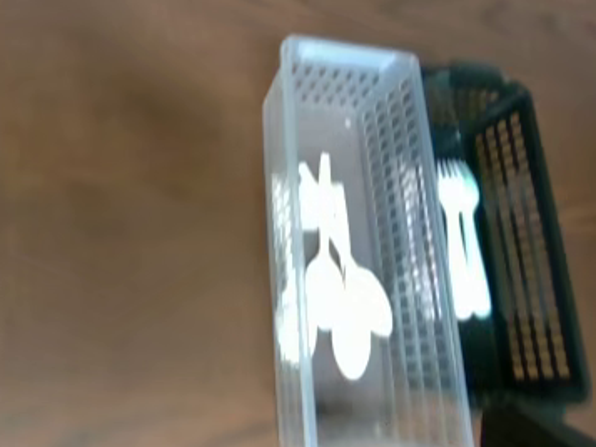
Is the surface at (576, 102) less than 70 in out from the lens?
yes

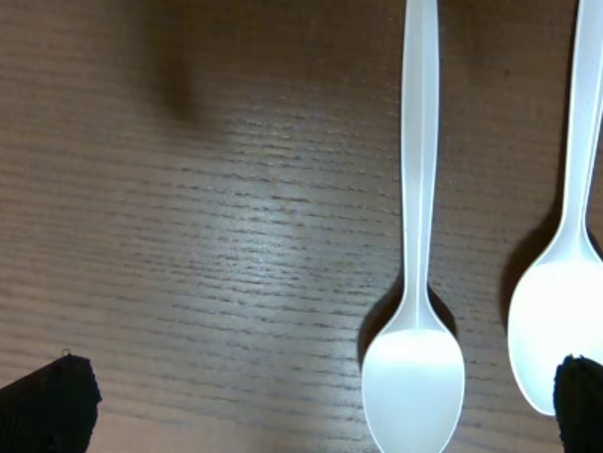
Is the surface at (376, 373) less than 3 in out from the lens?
no

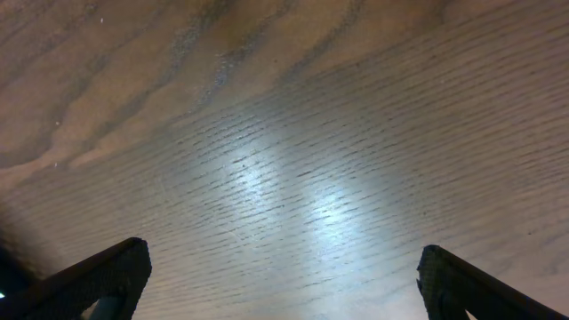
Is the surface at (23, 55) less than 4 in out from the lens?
no

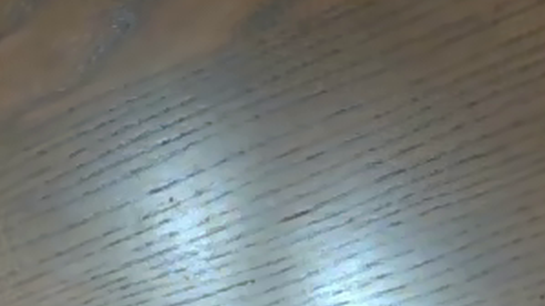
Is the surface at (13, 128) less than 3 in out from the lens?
no

